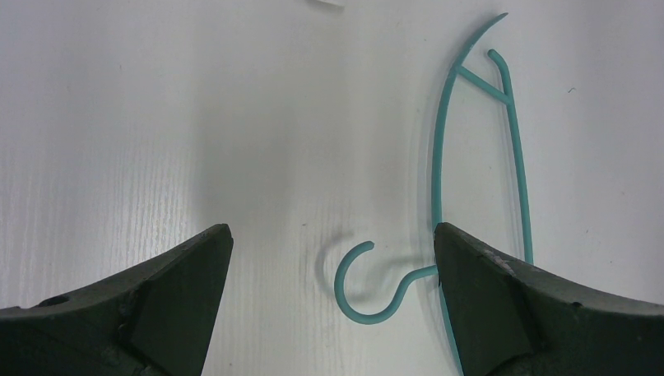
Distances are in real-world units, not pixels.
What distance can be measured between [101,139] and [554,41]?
1.230 feet

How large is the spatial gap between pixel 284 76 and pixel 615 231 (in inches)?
13.84

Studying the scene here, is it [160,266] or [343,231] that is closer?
[160,266]

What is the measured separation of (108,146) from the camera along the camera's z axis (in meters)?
0.217

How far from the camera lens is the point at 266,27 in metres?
0.245

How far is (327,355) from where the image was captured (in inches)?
10.21

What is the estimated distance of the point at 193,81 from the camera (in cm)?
23.1

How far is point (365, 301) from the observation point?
26.8 centimetres

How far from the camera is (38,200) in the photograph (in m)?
0.207

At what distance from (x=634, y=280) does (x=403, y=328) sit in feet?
0.865

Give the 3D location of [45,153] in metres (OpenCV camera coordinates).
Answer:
(-0.167, -0.020, 0.208)

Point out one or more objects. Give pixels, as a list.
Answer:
- teal hanger (515, 145)

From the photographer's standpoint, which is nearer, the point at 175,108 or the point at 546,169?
the point at 175,108

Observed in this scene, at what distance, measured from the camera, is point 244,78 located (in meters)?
0.241

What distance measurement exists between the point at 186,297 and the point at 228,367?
16.4 centimetres

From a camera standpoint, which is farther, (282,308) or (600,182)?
(600,182)

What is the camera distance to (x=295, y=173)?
251 mm

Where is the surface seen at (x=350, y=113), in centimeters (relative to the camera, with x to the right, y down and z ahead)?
(1.4, -5.5, 26.3)
